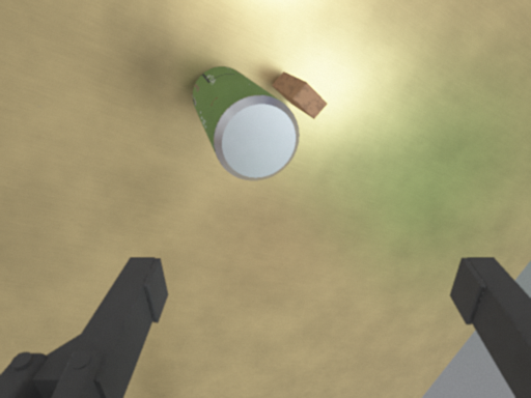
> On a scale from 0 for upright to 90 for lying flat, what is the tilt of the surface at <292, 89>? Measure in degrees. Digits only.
1
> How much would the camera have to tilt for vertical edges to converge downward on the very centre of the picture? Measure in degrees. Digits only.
31
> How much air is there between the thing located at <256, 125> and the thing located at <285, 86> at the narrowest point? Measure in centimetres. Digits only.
2.1
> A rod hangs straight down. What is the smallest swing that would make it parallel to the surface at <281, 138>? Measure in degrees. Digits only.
90
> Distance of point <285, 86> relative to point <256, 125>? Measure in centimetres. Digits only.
11.7
